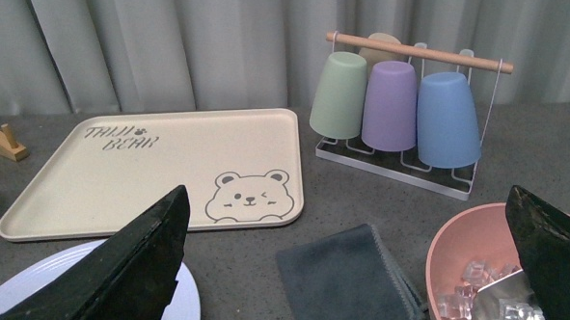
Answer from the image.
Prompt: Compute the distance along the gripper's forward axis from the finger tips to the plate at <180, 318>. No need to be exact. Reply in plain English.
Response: Projected onto the approach axis, the distance from the fingertips to the plate at <180, 318> comes to 14 cm.

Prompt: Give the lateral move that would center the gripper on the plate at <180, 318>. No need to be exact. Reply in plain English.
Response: Compared with the fingertips, the plate at <180, 318> sits off to the side by 13 cm to the left.

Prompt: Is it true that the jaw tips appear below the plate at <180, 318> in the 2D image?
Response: No.

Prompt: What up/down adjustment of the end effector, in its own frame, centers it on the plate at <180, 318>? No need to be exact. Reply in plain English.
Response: In the end effector's frame, the plate at <180, 318>'s up/down displacement from the approach line is 28 cm down.

